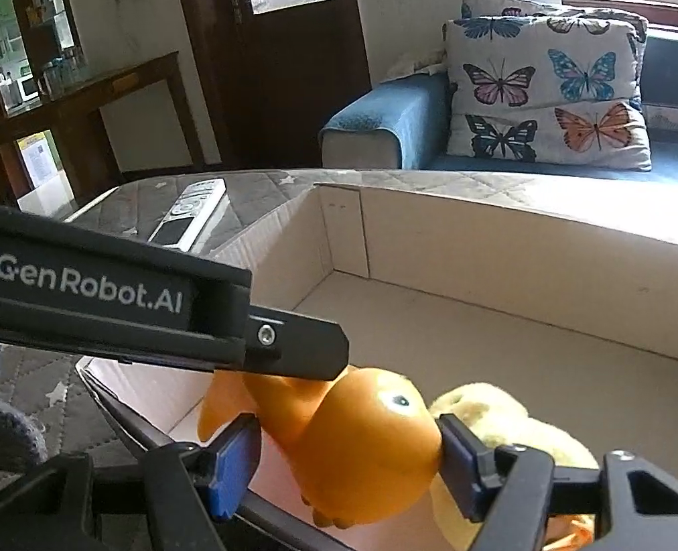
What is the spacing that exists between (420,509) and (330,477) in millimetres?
91

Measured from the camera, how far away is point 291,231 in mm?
305

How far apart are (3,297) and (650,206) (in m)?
0.46

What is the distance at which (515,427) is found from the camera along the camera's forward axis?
6.02 inches

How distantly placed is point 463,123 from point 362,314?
50.44 inches

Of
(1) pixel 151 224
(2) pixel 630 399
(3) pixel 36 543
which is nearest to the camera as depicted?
(3) pixel 36 543

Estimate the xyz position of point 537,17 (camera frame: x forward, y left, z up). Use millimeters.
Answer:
(1306, -608, 808)

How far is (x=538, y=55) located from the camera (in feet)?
4.28

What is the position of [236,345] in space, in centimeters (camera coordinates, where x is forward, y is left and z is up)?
(9.7, 2.0, -1.4)

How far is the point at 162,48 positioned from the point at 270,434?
8.410 feet

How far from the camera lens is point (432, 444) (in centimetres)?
11.8

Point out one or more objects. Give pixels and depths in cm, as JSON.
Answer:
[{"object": "cardboard box", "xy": [547, 242], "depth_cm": 24.4}, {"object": "yellow plush chick", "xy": [507, 416], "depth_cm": 16.1}]

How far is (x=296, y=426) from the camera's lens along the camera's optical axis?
12.7 centimetres

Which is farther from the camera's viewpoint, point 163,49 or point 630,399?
point 163,49

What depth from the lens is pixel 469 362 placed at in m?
0.26

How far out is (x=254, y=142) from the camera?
2542mm

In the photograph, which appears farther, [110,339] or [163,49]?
[163,49]

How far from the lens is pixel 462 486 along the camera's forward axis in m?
0.10
